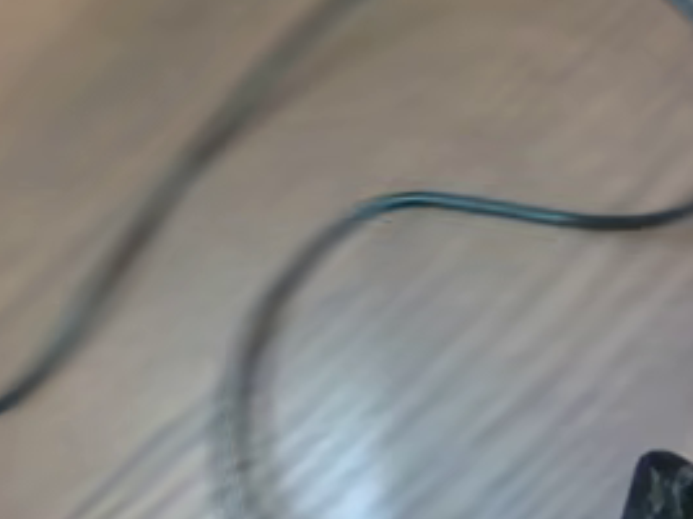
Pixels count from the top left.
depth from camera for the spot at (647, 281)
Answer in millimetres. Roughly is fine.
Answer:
277
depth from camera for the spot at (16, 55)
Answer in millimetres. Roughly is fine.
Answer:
364
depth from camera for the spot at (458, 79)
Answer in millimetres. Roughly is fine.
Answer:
311
